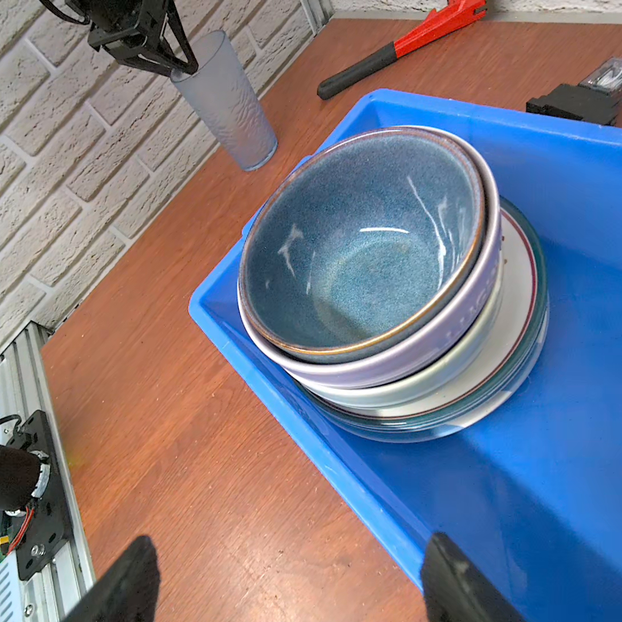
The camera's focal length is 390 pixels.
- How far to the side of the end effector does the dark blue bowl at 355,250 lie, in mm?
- Right: 52 millimeters
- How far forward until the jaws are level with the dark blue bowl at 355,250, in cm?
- 21.5 centimeters
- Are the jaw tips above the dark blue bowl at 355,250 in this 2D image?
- No
